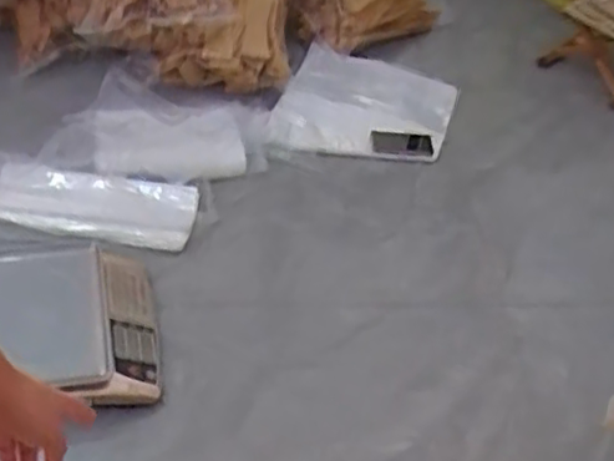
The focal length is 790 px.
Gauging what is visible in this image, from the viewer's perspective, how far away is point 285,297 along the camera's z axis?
5.408 feet

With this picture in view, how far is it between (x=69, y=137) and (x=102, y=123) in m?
0.095

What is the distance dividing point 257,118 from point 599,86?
3.002 ft

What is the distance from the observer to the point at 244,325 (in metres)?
1.583

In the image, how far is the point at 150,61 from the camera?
2.007m

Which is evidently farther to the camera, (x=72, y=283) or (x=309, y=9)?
(x=309, y=9)

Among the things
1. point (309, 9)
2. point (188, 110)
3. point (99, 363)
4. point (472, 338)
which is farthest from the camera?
point (309, 9)

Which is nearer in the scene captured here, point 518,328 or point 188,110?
point 518,328

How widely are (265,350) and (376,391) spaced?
22.7cm

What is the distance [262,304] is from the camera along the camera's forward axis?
1.637m

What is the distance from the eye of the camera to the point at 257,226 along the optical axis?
1761mm

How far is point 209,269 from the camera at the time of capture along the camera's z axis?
5.538 feet

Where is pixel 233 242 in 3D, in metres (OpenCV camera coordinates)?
(-0.161, 0.026, 1.734)

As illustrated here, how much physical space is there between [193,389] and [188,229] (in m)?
0.377

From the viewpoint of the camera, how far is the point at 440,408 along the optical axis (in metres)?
1.502

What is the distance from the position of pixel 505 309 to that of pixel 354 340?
0.327 m

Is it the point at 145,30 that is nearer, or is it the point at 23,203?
the point at 23,203

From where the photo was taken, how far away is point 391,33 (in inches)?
85.73

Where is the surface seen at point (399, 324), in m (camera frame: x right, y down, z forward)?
(0.187, 0.191, 1.613)

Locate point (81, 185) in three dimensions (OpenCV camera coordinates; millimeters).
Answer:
(-502, -101, 1758)

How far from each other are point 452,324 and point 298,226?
0.401 m

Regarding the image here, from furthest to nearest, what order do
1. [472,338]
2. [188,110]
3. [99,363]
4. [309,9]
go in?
1. [309,9]
2. [188,110]
3. [472,338]
4. [99,363]

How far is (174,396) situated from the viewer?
1.476 m
